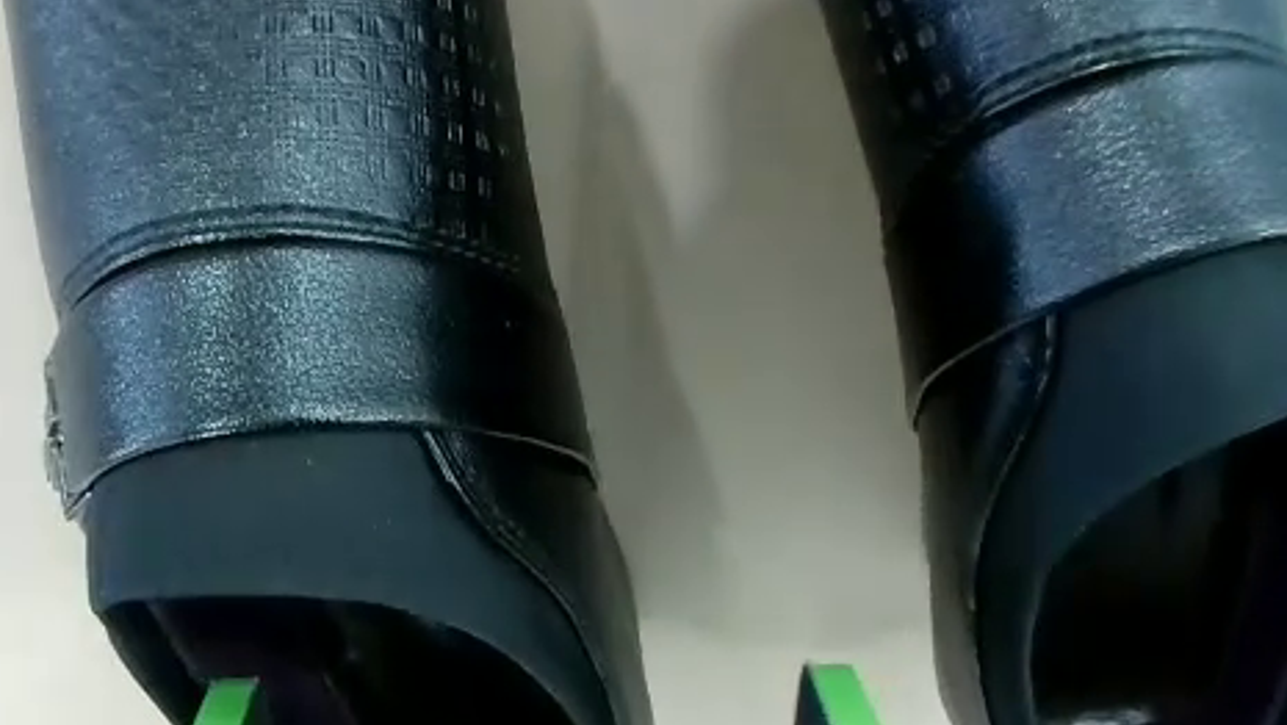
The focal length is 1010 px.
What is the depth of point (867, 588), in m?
0.224
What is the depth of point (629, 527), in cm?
22.0
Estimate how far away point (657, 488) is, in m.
0.215
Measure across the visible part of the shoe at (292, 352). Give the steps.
Actual size ≈ 7.1 cm
Endpoints: (50, 401), (555, 301)
Size in pixels = √((555 - 50)² + (401 - 301)²) = 515 px
